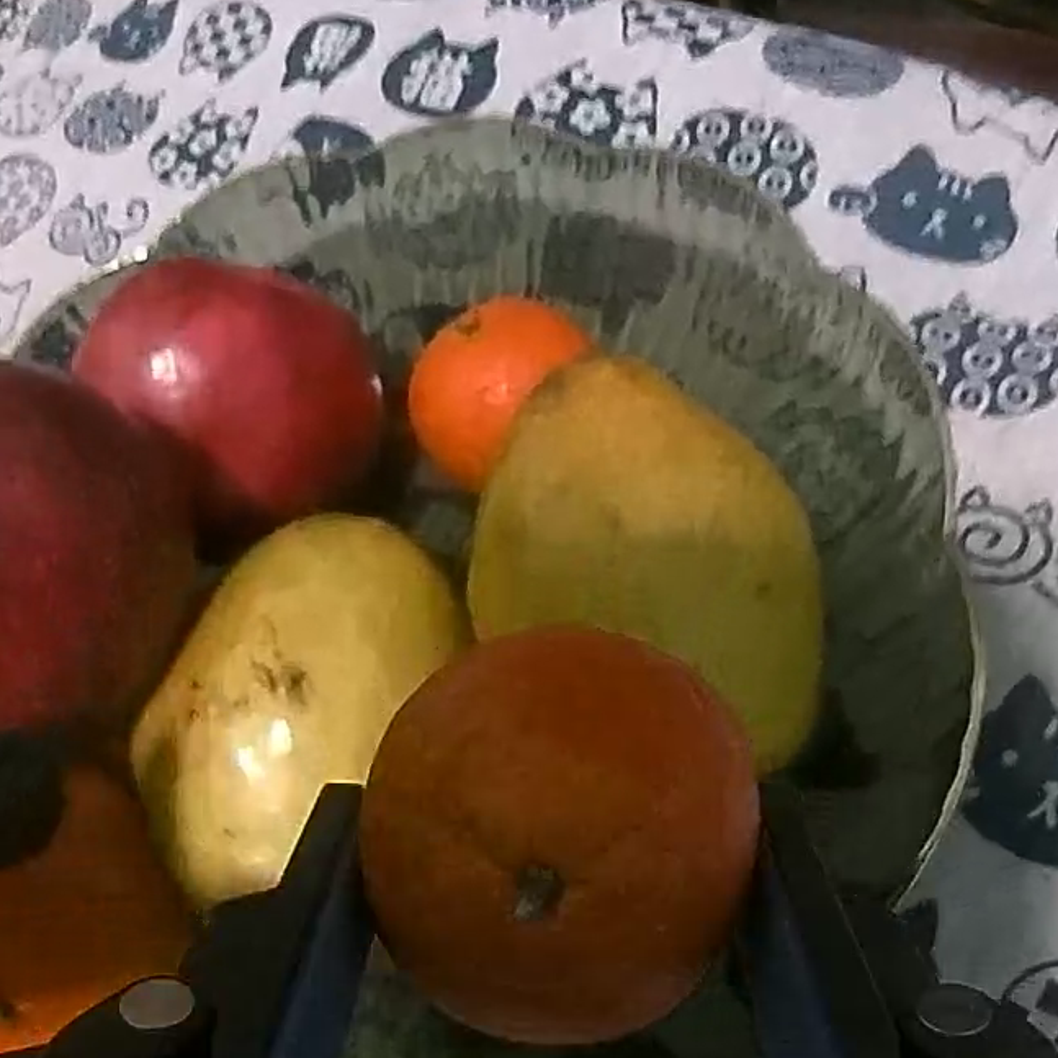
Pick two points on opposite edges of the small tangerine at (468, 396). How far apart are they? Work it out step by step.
Physical span ≈ 4.1 cm
Endpoints: (420, 454), (547, 304)
Span in pixels = √((547 − 420)² + (454 − 304)²) = 197 px
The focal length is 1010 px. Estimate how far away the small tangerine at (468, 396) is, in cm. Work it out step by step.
Distance = focal length × physical span / span in pixels = 1010 × 4.1 / 197 = 21.0 cm
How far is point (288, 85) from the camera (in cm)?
30.2
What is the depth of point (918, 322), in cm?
21.9
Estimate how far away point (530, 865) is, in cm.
9.2
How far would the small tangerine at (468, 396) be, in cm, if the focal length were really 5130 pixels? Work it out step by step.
Distance = focal length × physical span / span in pixels = 5130 × 4.1 / 197 = 106.8 cm
